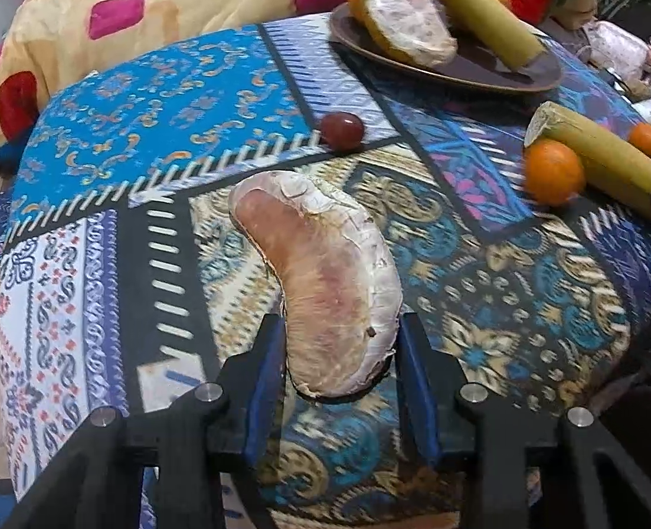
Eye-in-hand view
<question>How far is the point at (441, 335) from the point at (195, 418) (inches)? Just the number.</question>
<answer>3.7</answer>
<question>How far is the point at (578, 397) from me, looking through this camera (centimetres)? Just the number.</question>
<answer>11.9</answer>
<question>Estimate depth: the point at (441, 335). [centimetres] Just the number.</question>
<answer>13.1</answer>
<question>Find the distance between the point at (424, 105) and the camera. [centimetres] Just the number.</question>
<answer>20.8</answer>
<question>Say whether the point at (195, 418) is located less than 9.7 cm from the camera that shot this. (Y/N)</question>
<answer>Y.</answer>
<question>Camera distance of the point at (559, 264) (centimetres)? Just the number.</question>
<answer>14.5</answer>
